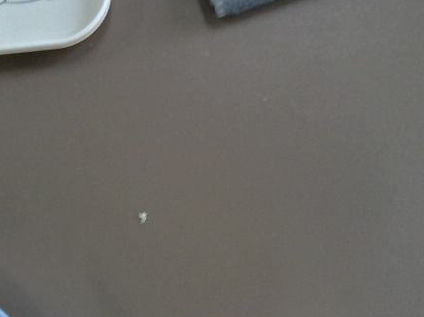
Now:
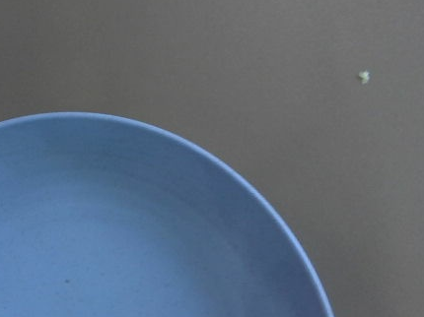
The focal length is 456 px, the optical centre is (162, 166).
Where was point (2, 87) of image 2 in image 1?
out of view
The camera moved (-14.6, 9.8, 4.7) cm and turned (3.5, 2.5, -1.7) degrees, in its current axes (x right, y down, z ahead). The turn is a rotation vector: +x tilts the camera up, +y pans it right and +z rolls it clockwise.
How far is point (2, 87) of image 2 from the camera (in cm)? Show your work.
Match in image 1: out of view, so can't triangulate
Depth ≈ 23.2 cm
